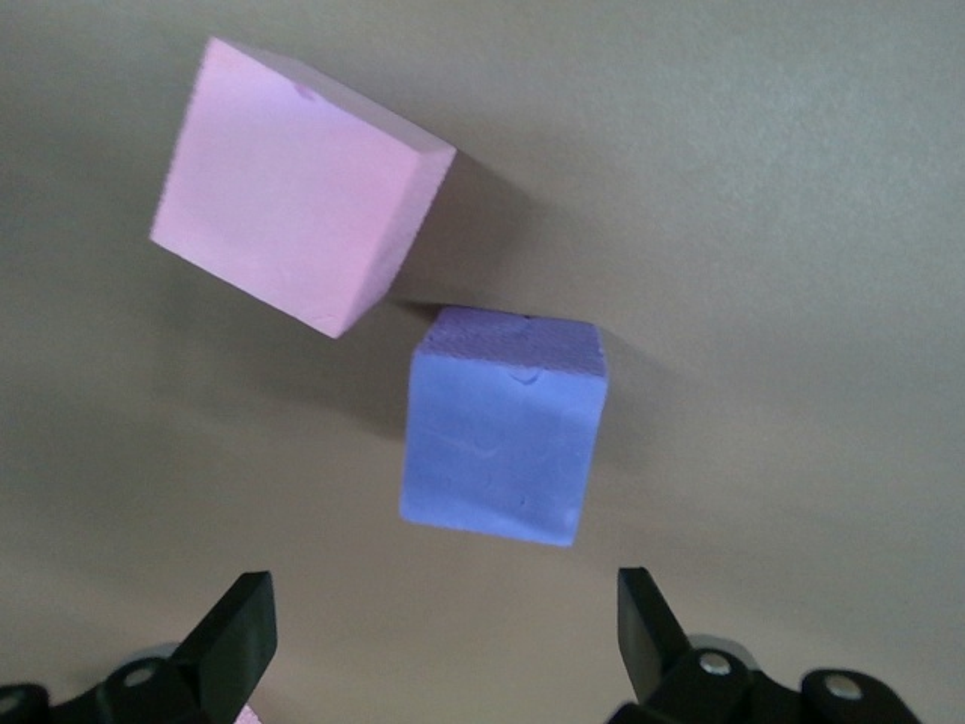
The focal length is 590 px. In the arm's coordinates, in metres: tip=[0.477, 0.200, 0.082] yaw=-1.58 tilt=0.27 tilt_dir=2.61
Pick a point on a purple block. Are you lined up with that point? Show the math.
Purple block: at (507, 426)
Going straight down, the gripper lands at: (461, 528)
Gap right in the image ≈ 0.015 m
Gap up in the image ≈ 0.037 m
Image right, in the arm's axes = (cos(yaw), sin(yaw)) = (cos(-1.58), sin(-1.58)) = (-0.009, -1.000)
Image up, in the arm's axes = (-sin(yaw), cos(yaw)) = (1.000, -0.009)
Move = gap right × image right + gap up × image up = 0.015 × (-0.009, -1.000) + 0.037 × (1.000, -0.009) = (0.037, -0.015) m
New position = tip + move = (0.477, 0.200) + (0.037, -0.015) = (0.514, 0.185) m
Distance to move = √(0.037² + (-0.015)²) = 0.040 m
Lined up (within 0.02 m)? 0.040 ≥ 0.02, so no
